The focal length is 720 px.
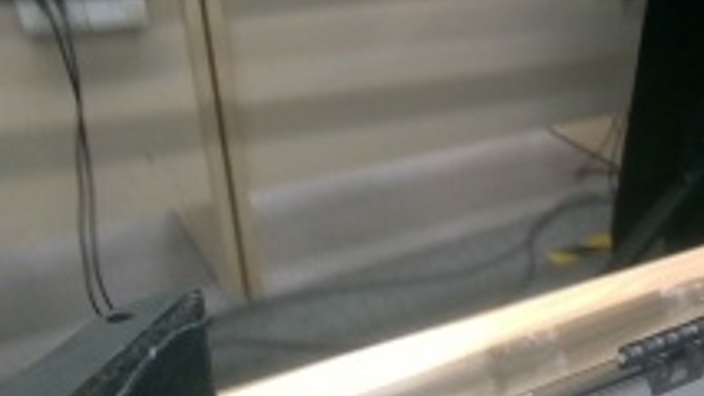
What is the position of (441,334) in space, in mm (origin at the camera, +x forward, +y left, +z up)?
(371, -47, -72)

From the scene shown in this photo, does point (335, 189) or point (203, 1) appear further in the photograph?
point (335, 189)

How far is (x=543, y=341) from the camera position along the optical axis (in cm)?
36.0

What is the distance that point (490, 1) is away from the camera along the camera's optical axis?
4.752 ft

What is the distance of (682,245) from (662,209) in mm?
117

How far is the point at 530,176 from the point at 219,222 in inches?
37.01

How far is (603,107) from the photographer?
1677 mm

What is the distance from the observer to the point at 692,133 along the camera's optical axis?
1327 millimetres

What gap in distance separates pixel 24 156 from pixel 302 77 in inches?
18.66

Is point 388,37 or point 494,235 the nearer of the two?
point 388,37

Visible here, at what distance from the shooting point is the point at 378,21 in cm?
138.9

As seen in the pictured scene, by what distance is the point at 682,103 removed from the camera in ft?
4.241

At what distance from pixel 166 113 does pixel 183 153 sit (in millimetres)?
78

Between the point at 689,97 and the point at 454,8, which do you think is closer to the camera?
the point at 689,97

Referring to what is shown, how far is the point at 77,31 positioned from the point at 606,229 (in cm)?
122.2

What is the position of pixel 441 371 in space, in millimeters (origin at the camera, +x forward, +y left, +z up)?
(343, -44, -85)

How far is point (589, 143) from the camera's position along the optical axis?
1965 mm

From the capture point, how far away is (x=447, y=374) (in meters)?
0.341

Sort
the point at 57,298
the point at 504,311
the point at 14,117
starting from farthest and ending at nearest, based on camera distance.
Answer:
the point at 57,298 → the point at 14,117 → the point at 504,311

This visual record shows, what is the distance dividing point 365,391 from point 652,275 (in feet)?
0.648

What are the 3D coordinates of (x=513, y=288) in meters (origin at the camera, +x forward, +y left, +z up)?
(1.519, -0.352, -0.197)

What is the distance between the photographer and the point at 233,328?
1.448m

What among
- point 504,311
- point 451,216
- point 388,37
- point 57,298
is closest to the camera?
point 504,311
